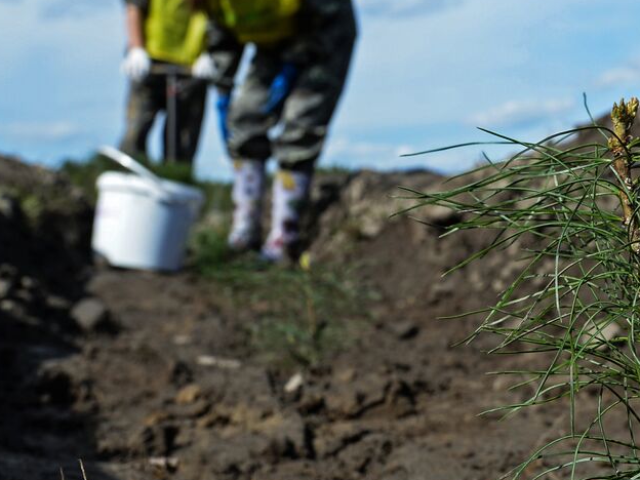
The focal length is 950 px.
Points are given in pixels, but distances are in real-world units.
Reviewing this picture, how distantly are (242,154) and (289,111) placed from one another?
522 mm

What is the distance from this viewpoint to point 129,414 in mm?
4155

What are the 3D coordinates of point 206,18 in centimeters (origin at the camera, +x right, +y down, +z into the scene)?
(-78, -157, 698)

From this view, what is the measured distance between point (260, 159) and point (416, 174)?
120 cm

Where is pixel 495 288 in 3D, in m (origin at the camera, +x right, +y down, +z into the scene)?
(0.93, 0.26, 4.95)

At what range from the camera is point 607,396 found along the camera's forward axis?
3.68 m

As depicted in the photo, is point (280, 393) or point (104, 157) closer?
point (280, 393)

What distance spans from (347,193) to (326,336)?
2.70 m

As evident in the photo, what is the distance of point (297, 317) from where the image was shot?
5.14 m

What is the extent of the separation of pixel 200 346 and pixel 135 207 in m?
1.79

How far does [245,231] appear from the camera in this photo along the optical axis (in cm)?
699

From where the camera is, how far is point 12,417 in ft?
13.3

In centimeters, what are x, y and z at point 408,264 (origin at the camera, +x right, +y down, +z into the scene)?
(60, 16, 638)

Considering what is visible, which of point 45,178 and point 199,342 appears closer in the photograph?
point 199,342

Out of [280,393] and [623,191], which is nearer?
[623,191]

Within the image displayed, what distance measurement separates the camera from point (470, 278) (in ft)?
18.1

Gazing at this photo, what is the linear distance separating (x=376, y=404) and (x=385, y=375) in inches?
13.1

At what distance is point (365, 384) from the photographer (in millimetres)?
4187

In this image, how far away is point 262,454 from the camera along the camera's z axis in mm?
3415

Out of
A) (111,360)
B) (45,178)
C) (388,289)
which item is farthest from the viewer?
(45,178)

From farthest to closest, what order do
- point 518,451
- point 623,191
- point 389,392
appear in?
point 389,392 → point 518,451 → point 623,191

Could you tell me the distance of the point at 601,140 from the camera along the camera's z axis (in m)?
2.68

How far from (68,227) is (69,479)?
4657 millimetres
